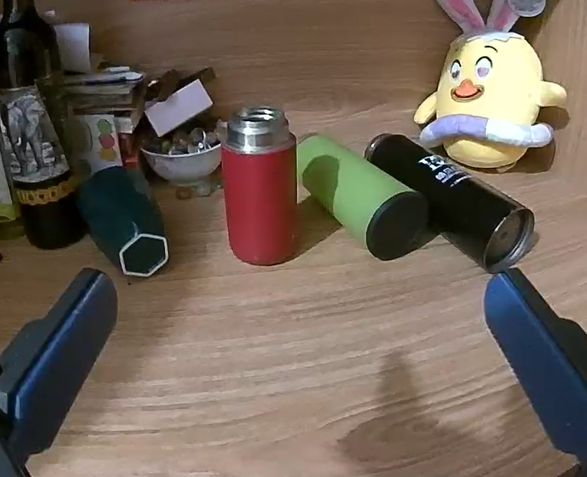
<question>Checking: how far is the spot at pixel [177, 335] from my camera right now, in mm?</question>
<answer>approximately 314 mm</answer>
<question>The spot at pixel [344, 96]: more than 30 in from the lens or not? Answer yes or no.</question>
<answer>no</answer>
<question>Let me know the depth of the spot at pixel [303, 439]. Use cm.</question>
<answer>approximately 24.4 cm</answer>
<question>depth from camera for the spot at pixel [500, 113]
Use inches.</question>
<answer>approximately 18.2 in</answer>
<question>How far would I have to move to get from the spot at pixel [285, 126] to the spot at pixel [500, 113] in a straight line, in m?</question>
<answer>approximately 0.283 m</answer>
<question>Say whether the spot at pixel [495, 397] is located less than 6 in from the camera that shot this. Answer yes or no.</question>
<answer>no</answer>
